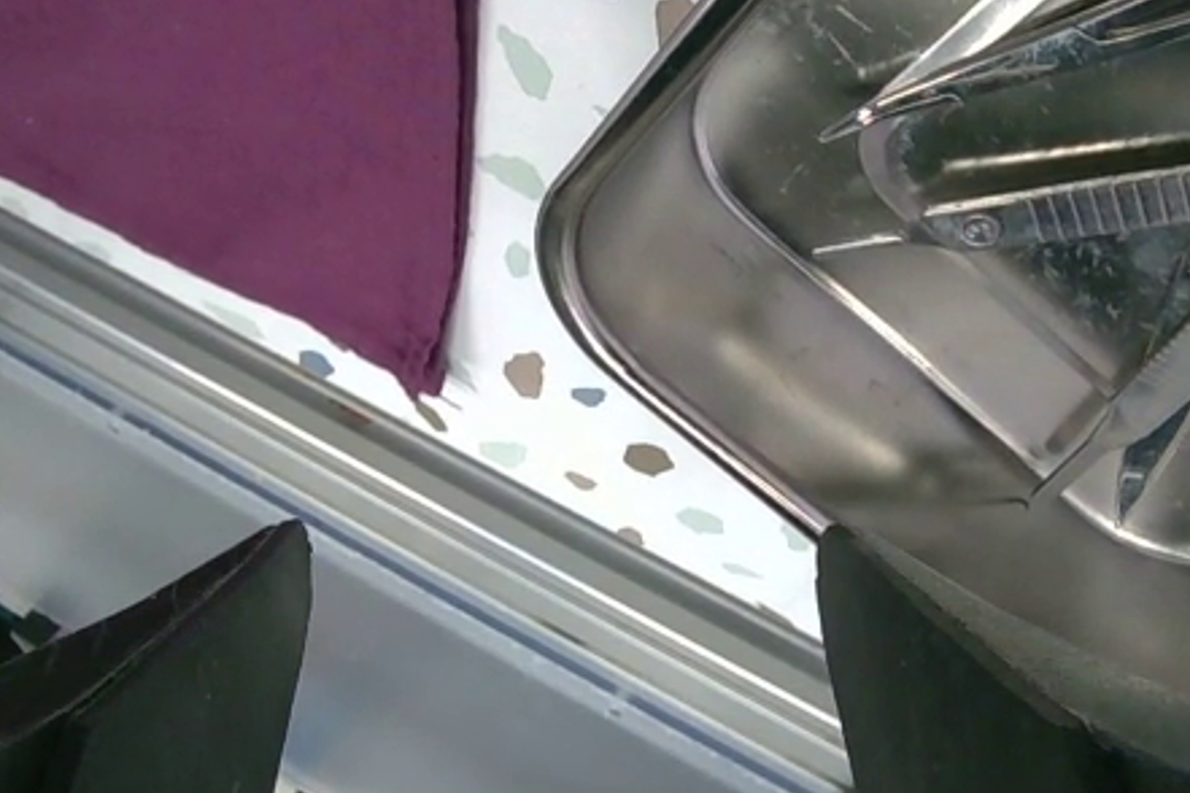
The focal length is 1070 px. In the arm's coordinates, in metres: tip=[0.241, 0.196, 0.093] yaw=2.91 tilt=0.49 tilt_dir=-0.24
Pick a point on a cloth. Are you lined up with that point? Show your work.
Cloth: at (217, 47)
Going straight down, the gripper lands at: (780, 196)
Offset right in the picture: about -0.134 m
Offset up in the picture: about -0.005 m (as if seen from straight overhead; perspective puts the point's pixel above the landing spot)
Picture right, in the arm's axes = (cos(yaw), sin(yaw)) = (cos(2.91), sin(2.91)) = (-0.973, 0.230)
Picture up, in the arm's axes = (-sin(yaw), cos(yaw)) = (-0.230, -0.973)
Move = offset right * picture right + offset up * picture up = -0.134 * (-0.973, 0.230) + (-0.005) * (-0.230, -0.973) = (0.132, -0.026) m
Goal = tip + move = (0.241, 0.196) + (0.132, -0.026) = (0.373, 0.170) m
Length of the move = sqrt(0.132^2 + (-0.026)^2) = 0.135 m
Lined up (within 0.02 m)? 0.135 >= 0.02, so no
